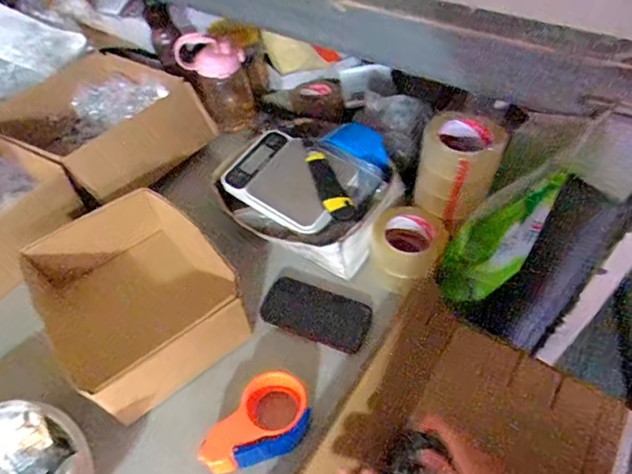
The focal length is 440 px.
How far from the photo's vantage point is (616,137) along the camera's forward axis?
0.511 m

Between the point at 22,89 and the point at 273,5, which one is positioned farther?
the point at 22,89

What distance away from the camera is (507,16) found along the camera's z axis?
0.509 meters

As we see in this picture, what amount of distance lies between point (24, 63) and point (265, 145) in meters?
0.662

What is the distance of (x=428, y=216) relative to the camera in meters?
0.697

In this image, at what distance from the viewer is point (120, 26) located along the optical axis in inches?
42.63

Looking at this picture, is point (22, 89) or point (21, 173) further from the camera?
point (22, 89)

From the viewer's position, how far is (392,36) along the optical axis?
630 mm

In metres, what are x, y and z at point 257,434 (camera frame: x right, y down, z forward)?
(-0.070, 0.236, 0.522)

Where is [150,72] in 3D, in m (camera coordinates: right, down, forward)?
(-0.382, -0.379, 1.006)

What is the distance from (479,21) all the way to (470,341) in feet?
1.480

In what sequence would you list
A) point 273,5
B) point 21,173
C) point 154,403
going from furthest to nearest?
point 21,173, point 273,5, point 154,403

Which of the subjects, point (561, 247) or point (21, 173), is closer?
point (561, 247)

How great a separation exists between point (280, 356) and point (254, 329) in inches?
2.19

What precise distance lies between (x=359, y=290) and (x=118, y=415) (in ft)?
1.242

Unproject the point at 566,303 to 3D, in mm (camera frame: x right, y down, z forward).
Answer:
(437, 115, 759)

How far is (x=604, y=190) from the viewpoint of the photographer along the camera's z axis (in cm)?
56.3

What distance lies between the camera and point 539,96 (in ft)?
2.093

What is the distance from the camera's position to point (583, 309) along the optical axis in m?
0.730

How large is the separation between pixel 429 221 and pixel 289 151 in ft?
0.907

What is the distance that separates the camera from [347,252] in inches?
26.03

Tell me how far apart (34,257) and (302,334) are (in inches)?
16.94

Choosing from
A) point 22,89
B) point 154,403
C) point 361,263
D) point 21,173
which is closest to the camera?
point 154,403
